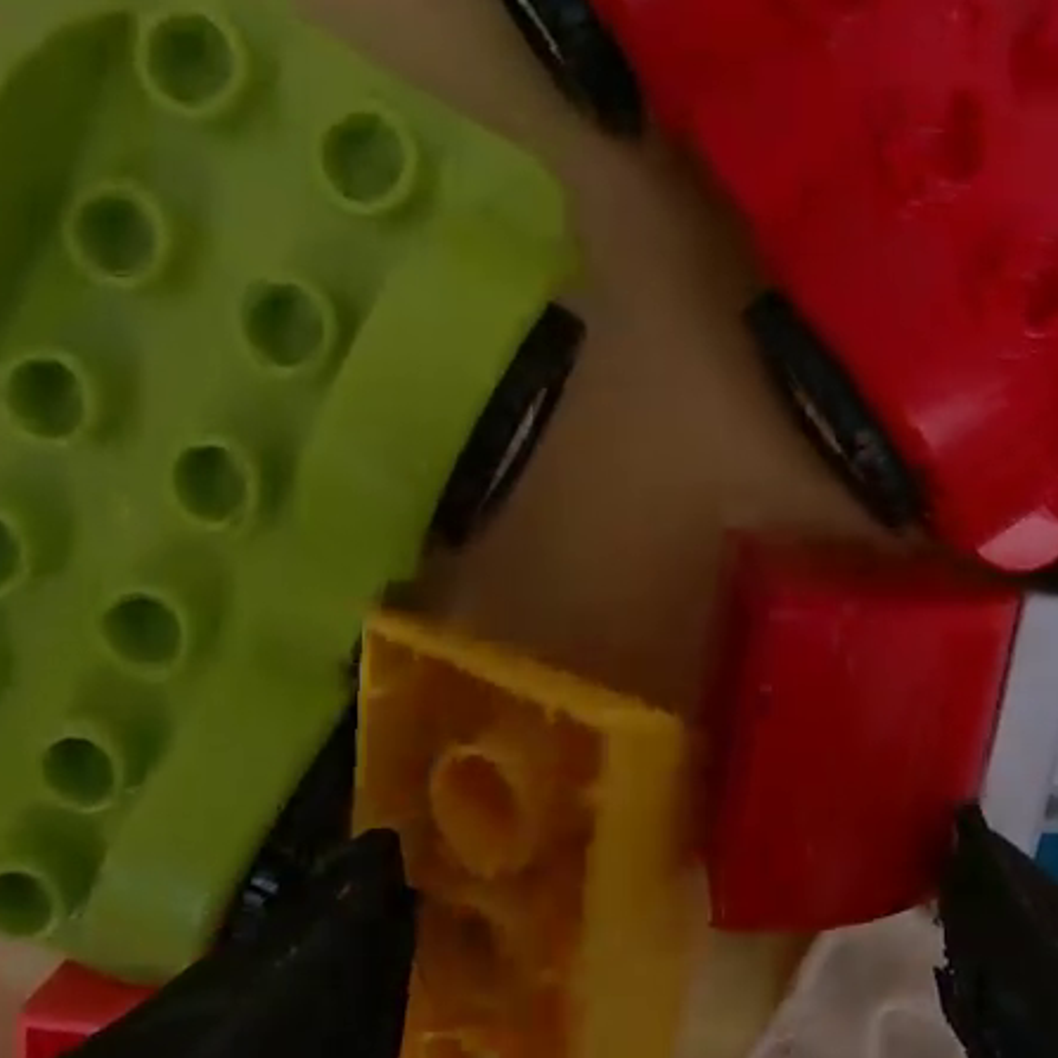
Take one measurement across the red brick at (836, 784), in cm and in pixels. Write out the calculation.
Actual size ≈ 3.7 cm
Edges: (805, 929), (884, 565)
Apparent size = √((884 − 805)² + (929 − 565)²) = 372 px
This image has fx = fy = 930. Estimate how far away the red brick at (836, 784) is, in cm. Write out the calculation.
Distance = focal length × actual size ÷ apparent size = 930 × 3.7 ÷ 372 = 9.2 cm
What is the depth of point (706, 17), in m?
0.079
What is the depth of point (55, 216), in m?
0.086
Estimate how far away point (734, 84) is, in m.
0.081
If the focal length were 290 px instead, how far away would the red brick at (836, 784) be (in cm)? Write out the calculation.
Distance = focal length × actual size ÷ apparent size = 290 × 3.7 ÷ 372 = 2.9 cm
